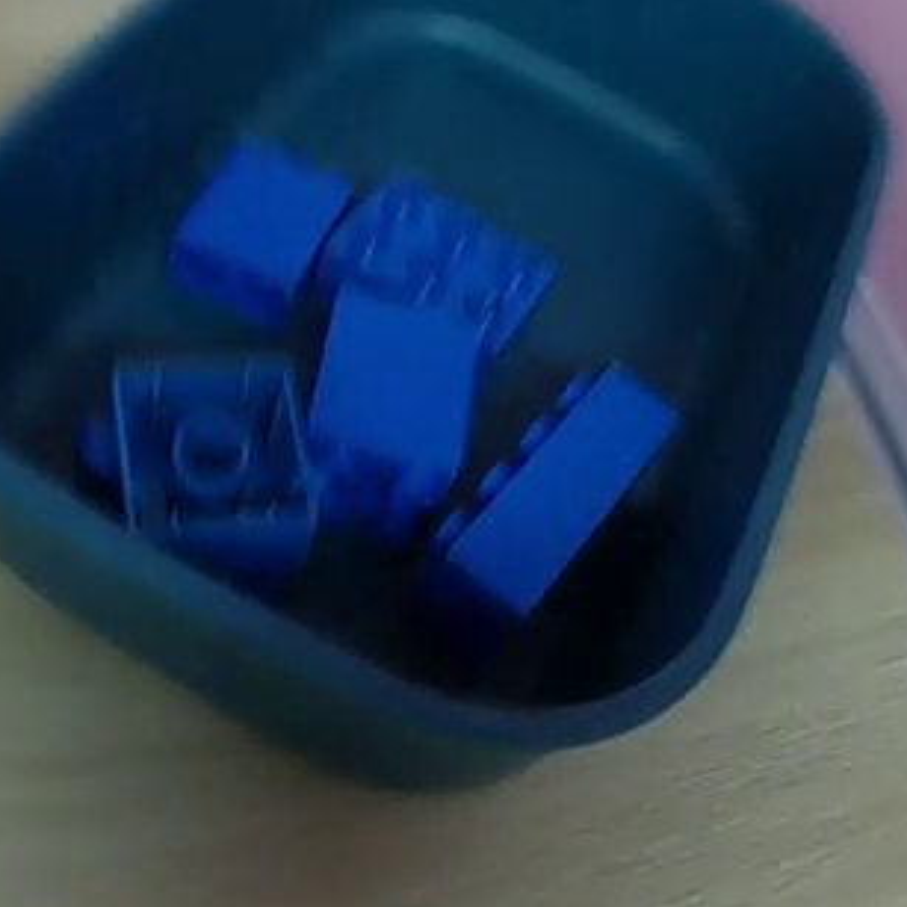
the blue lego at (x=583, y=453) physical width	23 mm
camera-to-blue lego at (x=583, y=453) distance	257 mm
